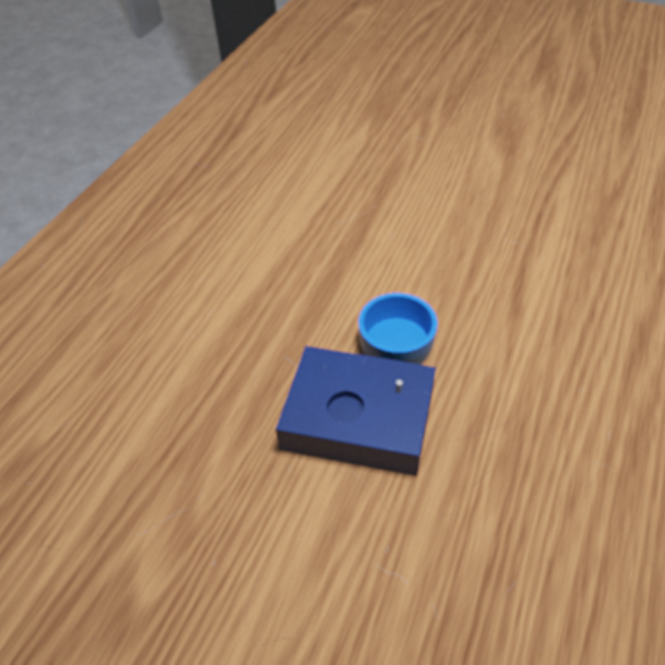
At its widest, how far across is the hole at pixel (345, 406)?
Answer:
Around 1.2 inches.
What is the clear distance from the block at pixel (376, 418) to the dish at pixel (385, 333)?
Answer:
Around 0.4 inches.
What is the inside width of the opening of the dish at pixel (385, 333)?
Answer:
Around 2.4 inches.
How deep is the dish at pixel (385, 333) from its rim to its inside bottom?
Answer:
Around 1.1 inches.
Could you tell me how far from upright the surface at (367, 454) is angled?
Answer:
Around 1°.
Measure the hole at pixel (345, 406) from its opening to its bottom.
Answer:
Around 0.3 inches.
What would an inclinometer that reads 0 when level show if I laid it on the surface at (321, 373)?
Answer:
Around 0°.
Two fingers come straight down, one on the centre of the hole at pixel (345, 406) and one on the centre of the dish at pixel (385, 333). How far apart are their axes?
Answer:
Around 3.9 inches.
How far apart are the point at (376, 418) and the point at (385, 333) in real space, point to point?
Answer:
Around 4.5 inches.
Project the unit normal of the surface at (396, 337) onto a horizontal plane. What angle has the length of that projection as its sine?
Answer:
Around 0°.
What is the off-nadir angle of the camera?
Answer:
Around 41°.
